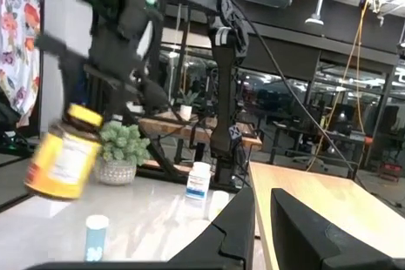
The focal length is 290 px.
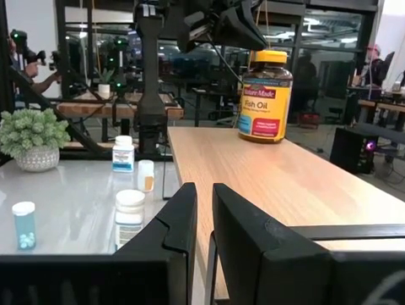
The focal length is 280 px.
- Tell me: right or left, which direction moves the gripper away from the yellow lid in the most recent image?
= left
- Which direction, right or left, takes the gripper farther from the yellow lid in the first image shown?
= right
